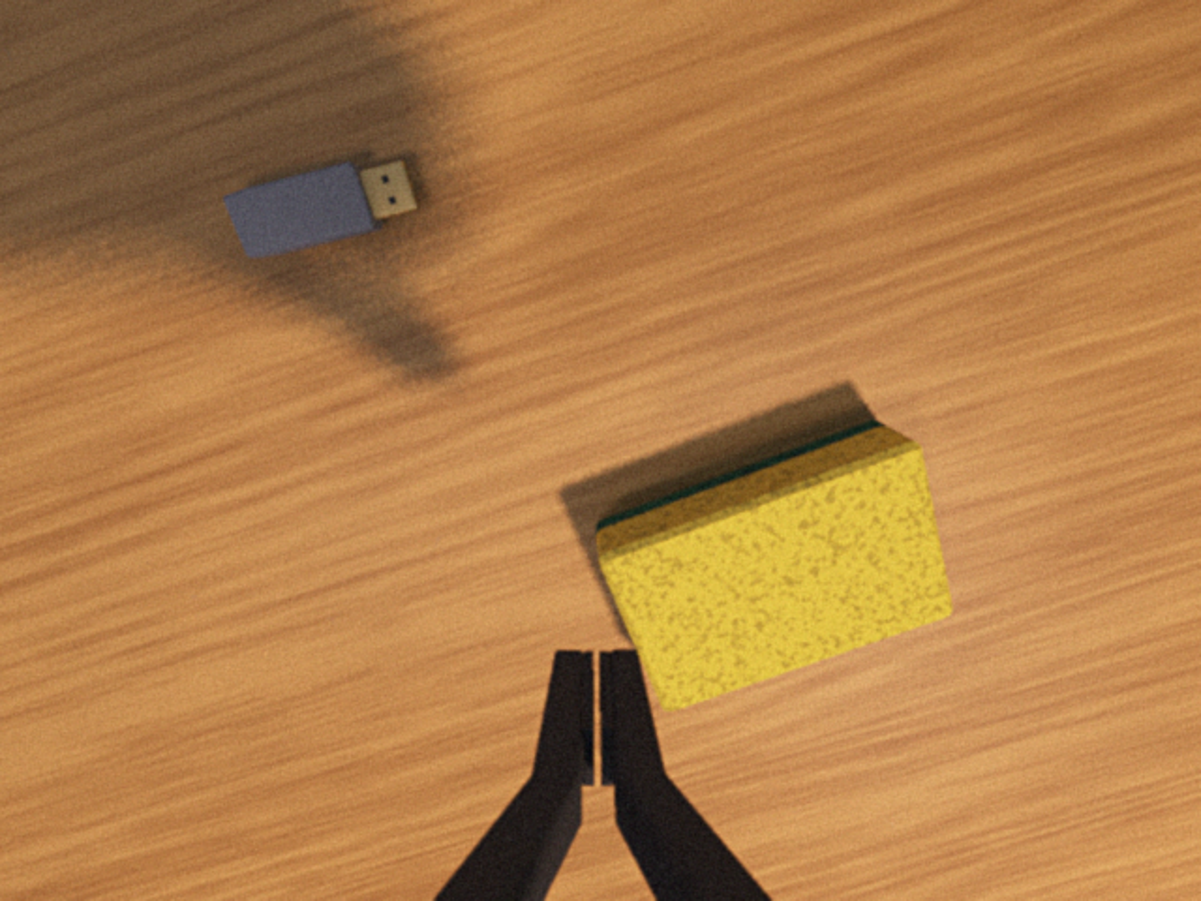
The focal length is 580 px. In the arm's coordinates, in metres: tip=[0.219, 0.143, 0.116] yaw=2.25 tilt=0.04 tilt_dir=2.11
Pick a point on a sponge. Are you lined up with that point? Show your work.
Sponge: at (777, 564)
Going straight down, the gripper lands at: (583, 499)
Offset right in the picture: about 0.059 m
Offset up in the picture: about -0.012 m
Picture right, in the arm's axes = (cos(yaw), sin(yaw)) = (cos(2.25), sin(2.25)) = (-0.628, 0.778)
Picture up, in the arm's axes = (-sin(yaw), cos(yaw)) = (-0.778, -0.628)
Move = offset right * picture right + offset up * picture up = 0.059 * (-0.628, 0.778) + (-0.012) * (-0.778, -0.628) = (-0.028, 0.053) m
Target = tip + move = (0.219, 0.143) + (-0.028, 0.053) = (0.191, 0.196) m
Distance to move = sqrt((-0.028)^2 + 0.053^2) = 0.060 m
Lined up (within 0.02 m)? 0.060 >= 0.02, so no
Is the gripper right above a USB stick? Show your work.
USB stick: at (319, 207)
Going straight down, the gripper lands at: (583, 499)
Offset right in the picture: about -0.069 m
Offset up in the picture: about 0.090 m
Picture right, in the arm's axes = (cos(yaw), sin(yaw)) = (cos(2.25), sin(2.25)) = (-0.628, 0.778)
Picture up, in the arm's axes = (-sin(yaw), cos(yaw)) = (-0.778, -0.628)
Move = offset right * picture right + offset up * picture up = -0.069 * (-0.628, 0.778) + 0.090 * (-0.778, -0.628) = (-0.027, -0.110) m
Target = tip + move = (0.219, 0.143) + (-0.027, -0.110) = (0.192, 0.033) m
Distance to move = sqrt((-0.027)^2 + (-0.110)^2) = 0.113 m
Lined up (within 0.02 m)? 0.113 >= 0.02, so no
